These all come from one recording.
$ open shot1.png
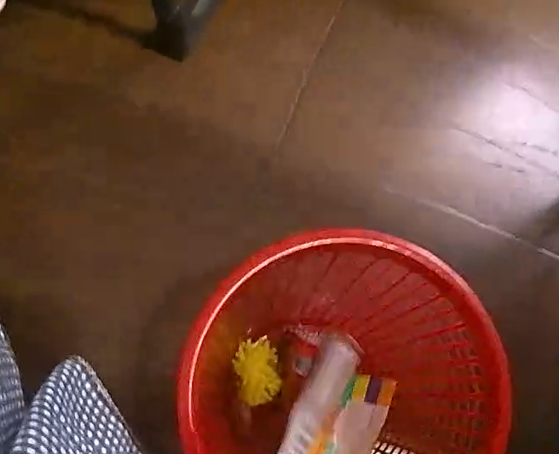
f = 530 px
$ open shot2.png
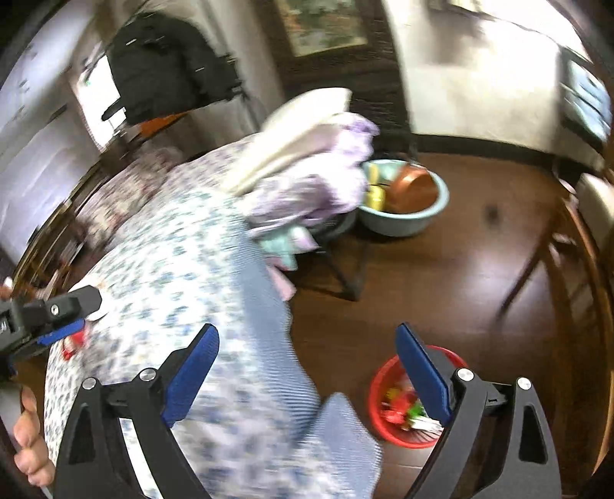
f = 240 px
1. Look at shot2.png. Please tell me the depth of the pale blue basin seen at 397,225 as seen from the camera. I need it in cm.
Around 73.8 cm.
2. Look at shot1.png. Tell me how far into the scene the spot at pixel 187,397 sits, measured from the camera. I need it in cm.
Around 27.5 cm.
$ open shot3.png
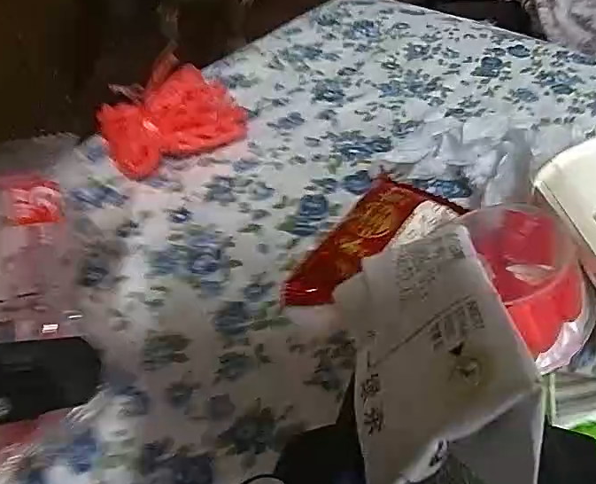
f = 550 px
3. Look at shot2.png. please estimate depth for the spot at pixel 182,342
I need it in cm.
Around 17.5 cm.
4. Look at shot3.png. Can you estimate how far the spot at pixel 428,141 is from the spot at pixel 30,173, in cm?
Around 18.1 cm.
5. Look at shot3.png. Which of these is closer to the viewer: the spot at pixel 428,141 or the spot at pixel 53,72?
The spot at pixel 428,141.
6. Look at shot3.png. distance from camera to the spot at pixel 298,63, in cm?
Around 32.6 cm.
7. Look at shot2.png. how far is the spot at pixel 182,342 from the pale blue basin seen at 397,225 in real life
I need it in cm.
Around 71.9 cm.
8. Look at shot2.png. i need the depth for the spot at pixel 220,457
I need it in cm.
Around 10.8 cm.
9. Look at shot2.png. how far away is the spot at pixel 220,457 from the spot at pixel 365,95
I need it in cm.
Around 117.8 cm.
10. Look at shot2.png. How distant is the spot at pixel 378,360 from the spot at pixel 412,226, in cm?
Around 44.4 cm.
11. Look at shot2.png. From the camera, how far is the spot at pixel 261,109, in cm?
Around 117.1 cm.
